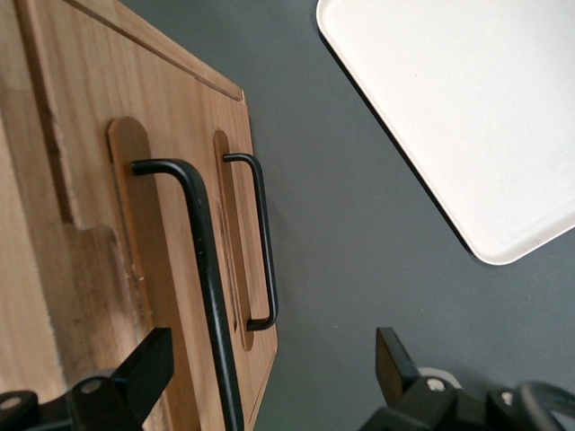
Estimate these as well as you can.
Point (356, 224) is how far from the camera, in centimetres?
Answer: Around 43.6 cm
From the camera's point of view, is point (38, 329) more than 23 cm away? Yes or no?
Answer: No
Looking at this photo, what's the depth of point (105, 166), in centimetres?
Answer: Around 15.3 cm
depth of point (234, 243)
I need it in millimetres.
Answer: Around 313 mm
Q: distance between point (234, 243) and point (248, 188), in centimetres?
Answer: Around 8.2 cm
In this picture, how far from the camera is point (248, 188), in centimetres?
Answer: Around 37.4 cm
